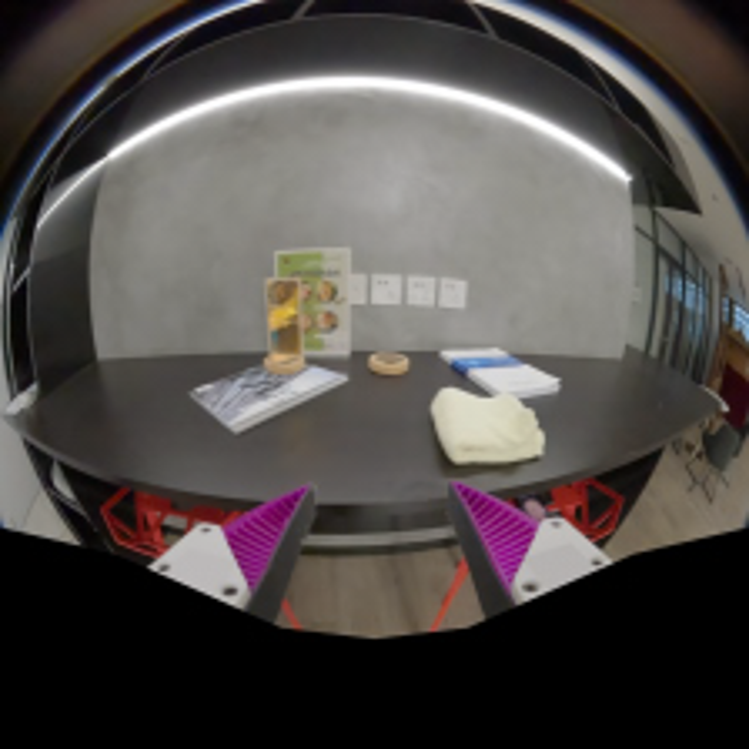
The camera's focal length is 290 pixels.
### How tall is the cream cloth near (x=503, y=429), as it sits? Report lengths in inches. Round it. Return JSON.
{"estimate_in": 2}

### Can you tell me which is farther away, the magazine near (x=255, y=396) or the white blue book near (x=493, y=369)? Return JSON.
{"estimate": "white blue book"}

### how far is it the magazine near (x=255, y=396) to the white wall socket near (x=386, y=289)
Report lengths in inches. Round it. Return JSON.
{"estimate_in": 19}

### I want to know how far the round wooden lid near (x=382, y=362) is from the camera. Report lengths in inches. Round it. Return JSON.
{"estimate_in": 29}

